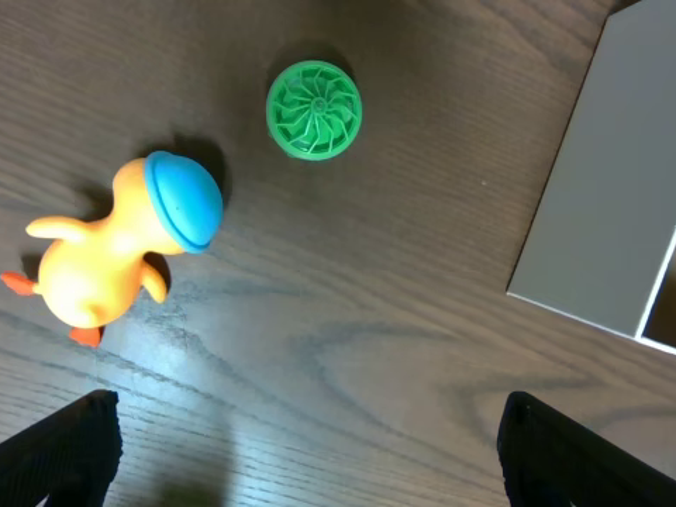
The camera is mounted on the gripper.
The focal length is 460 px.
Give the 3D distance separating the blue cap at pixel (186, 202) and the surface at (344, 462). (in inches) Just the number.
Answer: 7.8
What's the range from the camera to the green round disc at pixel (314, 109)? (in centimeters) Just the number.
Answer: 23.8
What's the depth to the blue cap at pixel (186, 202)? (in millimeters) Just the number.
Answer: 212
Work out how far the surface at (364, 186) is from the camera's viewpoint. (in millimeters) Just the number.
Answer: 278
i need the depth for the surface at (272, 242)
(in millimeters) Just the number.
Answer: 270
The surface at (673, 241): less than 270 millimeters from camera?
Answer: yes
